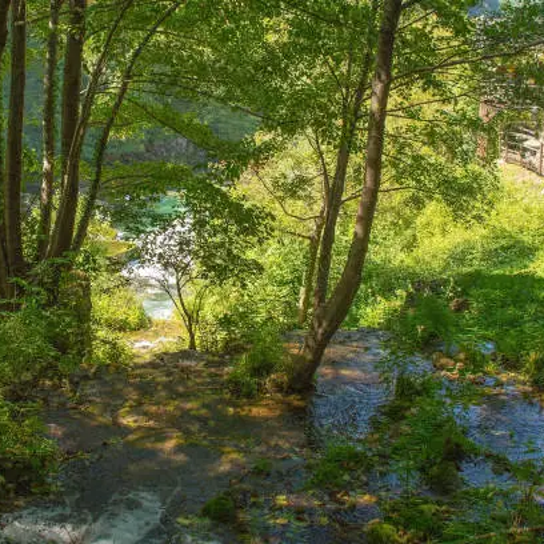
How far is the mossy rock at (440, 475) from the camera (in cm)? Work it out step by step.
Endpoints: (424, 479), (461, 479)
Real size ≈ 32.5 cm
Size in pixels = 461 - 424 = 37 px
Focal length ≈ 600 px
Depth = focal length * real size / size in pixels = 600 * 32.5 / 37 = 527.0 cm
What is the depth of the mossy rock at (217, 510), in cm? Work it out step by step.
Endpoints: (201, 509), (237, 509)
Real size ≈ 28.2 cm
Size in pixels = 237 - 201 = 36 px
Depth = focal length * real size / size in pixels = 600 * 28.2 / 36 = 470.0 cm
